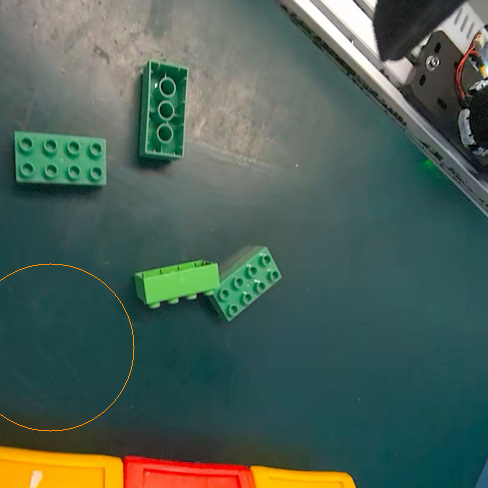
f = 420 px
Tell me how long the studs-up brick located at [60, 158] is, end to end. Looks like 6.3 cm.
